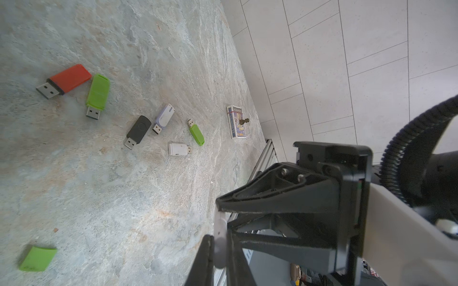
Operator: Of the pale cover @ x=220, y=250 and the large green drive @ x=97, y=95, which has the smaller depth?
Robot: The pale cover.
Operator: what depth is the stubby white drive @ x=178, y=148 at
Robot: About 285mm.
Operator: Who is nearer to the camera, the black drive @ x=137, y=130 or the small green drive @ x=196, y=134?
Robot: The black drive.
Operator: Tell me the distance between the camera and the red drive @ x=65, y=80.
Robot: About 173mm.
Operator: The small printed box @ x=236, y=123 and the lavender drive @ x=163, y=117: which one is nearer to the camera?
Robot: The lavender drive.
